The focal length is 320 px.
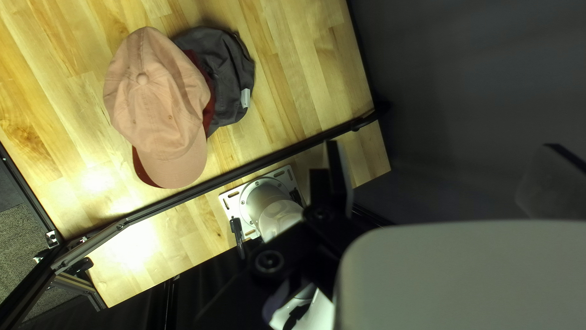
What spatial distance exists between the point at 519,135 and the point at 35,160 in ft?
2.759

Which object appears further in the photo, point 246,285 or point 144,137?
point 144,137

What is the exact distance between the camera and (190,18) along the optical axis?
64.3 cm

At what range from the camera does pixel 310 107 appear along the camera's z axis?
2.486 feet

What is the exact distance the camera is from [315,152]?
2.578 feet

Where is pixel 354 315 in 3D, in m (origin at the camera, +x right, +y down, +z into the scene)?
(0.012, 0.028, 0.062)

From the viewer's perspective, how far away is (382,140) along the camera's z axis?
83.6cm

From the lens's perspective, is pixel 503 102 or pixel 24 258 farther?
pixel 24 258

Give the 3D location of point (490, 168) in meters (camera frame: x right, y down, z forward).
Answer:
(0.360, 0.001, 0.586)

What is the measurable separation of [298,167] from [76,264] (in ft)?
1.625

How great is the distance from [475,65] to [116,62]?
0.590m

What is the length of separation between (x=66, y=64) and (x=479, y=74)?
2.379 ft

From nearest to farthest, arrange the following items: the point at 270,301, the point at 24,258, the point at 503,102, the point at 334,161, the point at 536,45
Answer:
the point at 270,301 → the point at 334,161 → the point at 536,45 → the point at 503,102 → the point at 24,258

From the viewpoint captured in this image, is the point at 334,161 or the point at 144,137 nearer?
the point at 334,161

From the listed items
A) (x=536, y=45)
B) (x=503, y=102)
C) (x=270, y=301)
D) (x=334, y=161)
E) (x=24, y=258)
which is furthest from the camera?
(x=24, y=258)

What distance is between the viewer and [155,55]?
1.692ft

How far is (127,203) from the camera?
666mm

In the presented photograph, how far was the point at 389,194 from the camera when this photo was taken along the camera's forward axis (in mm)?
929

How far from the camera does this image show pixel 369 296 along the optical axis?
0.064 m

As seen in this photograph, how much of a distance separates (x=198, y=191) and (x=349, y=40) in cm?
49.2

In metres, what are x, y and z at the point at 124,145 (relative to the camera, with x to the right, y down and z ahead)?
(-0.337, -0.046, 0.646)

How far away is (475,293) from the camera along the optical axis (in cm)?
6.2

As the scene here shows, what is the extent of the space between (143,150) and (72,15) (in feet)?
0.950
